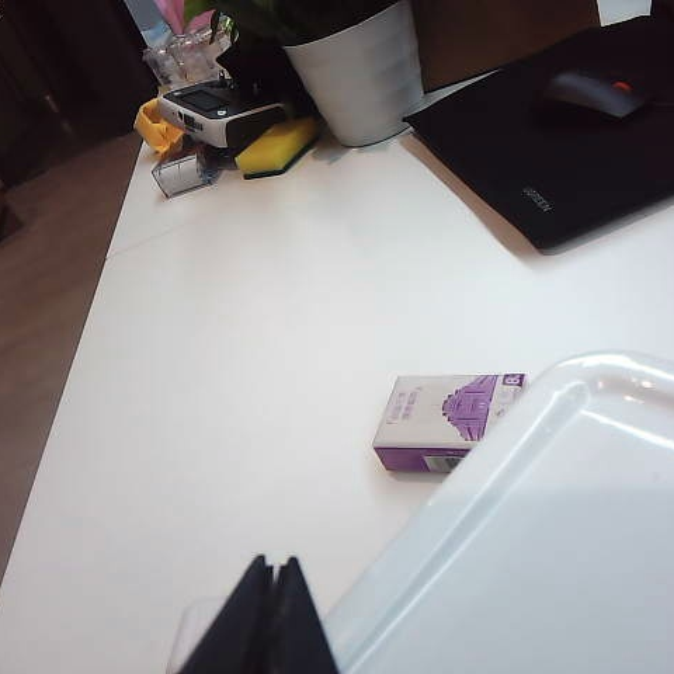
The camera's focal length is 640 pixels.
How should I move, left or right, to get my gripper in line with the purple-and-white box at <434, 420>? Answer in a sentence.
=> The purple-and-white box at <434, 420> is positioned to the gripper's right.
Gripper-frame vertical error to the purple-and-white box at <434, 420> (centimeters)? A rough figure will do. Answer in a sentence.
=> The up/down move of the end effector in its own frame that lines it up with the purple-and-white box at <434, 420> is 13 centimeters down.
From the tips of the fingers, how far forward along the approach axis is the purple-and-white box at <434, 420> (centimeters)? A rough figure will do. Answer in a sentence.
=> Moving straight along its axis, the tool tip reaches the level of the purple-and-white box at <434, 420> after 20 centimeters.
